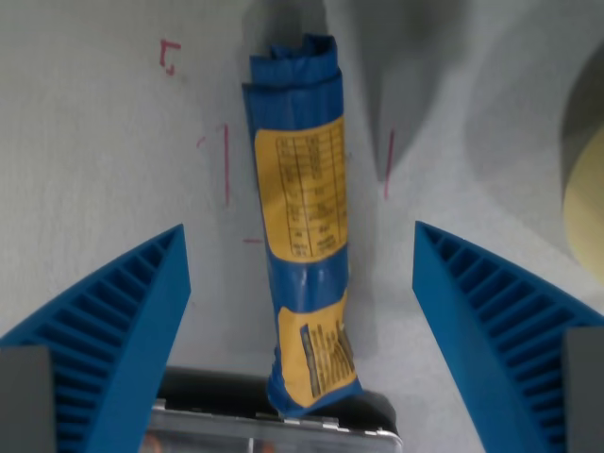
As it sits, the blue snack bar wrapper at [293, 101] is 37 millimeters tall.
